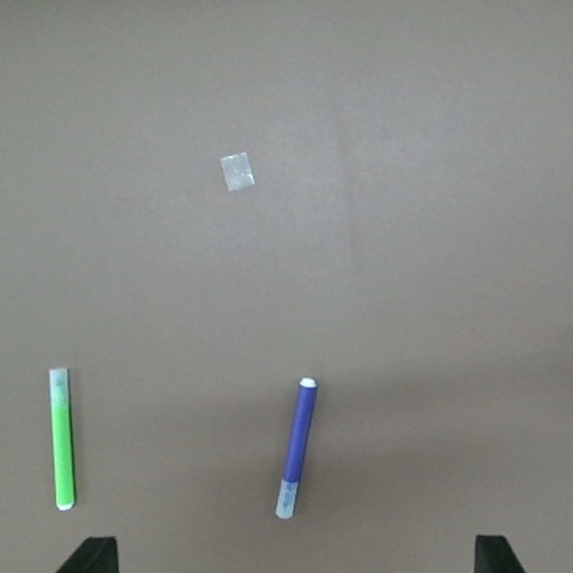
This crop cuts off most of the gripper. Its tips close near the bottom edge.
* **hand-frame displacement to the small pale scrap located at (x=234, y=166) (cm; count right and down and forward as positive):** [-8, -16, +37]
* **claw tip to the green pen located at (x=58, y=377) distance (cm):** 44
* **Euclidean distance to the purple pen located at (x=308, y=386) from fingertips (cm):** 37
